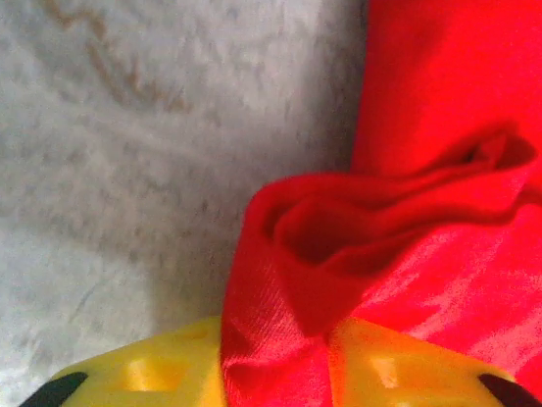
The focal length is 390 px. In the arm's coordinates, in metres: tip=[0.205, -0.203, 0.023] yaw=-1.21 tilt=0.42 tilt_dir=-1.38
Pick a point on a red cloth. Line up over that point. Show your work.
Red cloth: at (449, 240)
Where the gripper would land: (281, 336)
Offset right in the image ≈ 0.039 m
Offset up in the image ≈ 0.023 m
Image right, in the arm's axes = (cos(yaw), sin(yaw)) = (cos(-1.21), sin(-1.21)) = (0.353, -0.936)
Image up, in the arm's axes = (-sin(yaw), cos(yaw)) = (0.936, 0.353)
Move = offset right × image right + offset up × image up = 0.039 × (0.353, -0.936) + 0.023 × (0.936, 0.353) = (0.035, -0.028) m
Target = tip + move = (0.205, -0.203) + (0.035, -0.028) = (0.240, -0.231) m
Distance to move = √(0.035² + (-0.028)²) = 0.045 m
Lined up before the move (within 0.02 m)? 0.045 ≥ 0.02, so no
